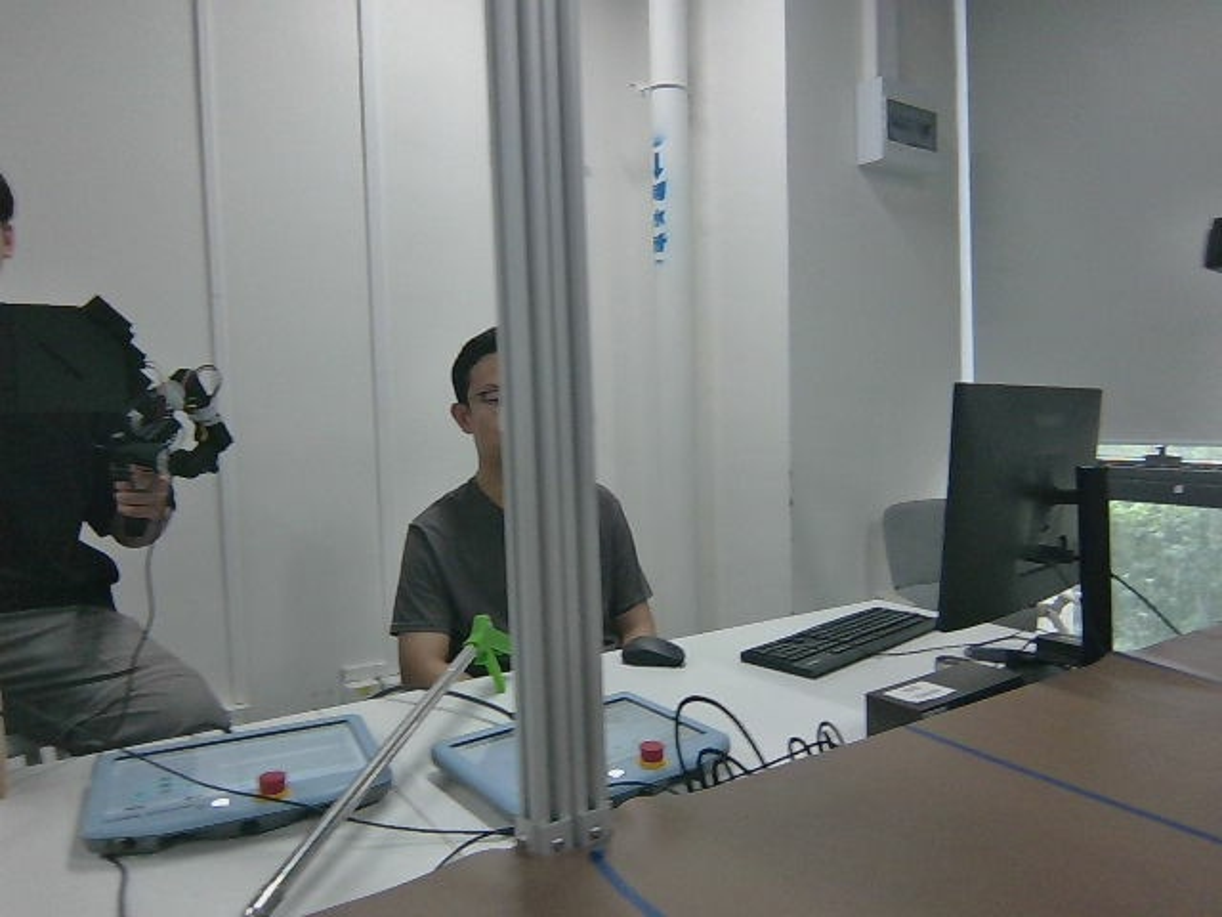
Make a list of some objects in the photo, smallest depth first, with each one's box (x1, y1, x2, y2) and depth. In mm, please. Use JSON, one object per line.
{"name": "aluminum extrusion post", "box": [485, 0, 609, 854], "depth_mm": 608}
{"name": "black power adapter box", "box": [865, 661, 1023, 736], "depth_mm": 1046}
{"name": "black computer monitor", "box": [938, 384, 1102, 630], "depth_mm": 1118}
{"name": "black power adapter box", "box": [1035, 632, 1083, 667], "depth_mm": 1156}
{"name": "black computer mouse", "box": [621, 636, 685, 667], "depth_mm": 1343}
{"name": "black keyboard", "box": [741, 608, 936, 678], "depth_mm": 1363}
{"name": "white electrical box", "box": [857, 76, 941, 172], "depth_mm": 2457}

